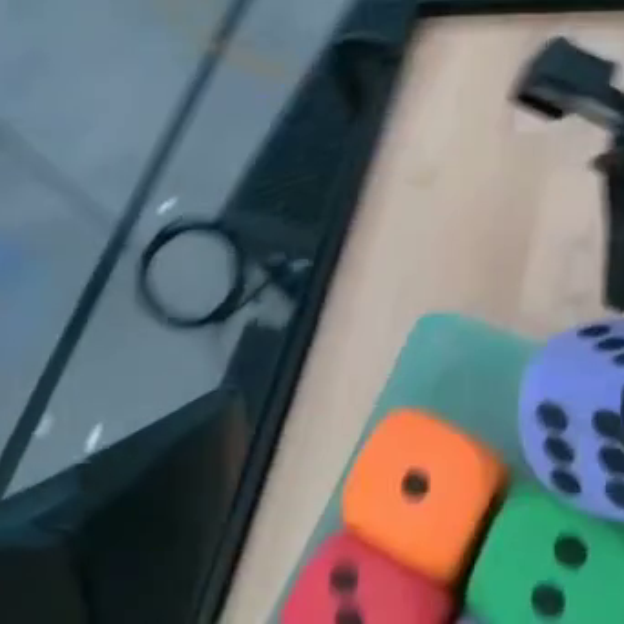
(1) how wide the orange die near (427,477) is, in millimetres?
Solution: Roughly 79 mm
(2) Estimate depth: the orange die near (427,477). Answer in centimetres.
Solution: Roughly 33.6 cm
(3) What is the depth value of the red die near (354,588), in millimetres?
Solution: Roughly 321 mm
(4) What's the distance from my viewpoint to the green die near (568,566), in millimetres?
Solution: Roughly 298 mm
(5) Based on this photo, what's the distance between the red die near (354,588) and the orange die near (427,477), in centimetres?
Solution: Roughly 7.1 cm
